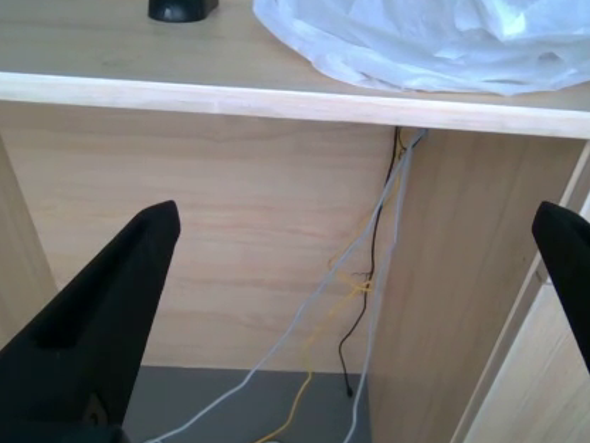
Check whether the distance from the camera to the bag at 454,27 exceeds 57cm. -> No
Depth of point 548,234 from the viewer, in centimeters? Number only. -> 12.3
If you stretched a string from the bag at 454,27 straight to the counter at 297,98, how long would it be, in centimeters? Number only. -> 9.9
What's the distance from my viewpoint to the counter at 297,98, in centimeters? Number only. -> 28.6
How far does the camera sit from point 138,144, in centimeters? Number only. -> 85.2
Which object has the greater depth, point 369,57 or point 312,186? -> point 312,186
